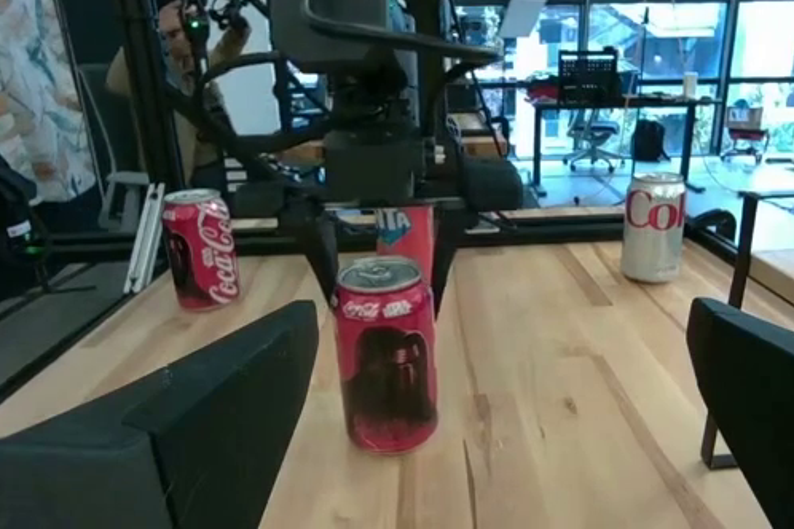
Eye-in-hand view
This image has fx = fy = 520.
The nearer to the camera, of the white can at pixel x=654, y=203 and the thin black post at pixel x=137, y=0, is the white can.
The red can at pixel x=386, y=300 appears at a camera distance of 13 in.
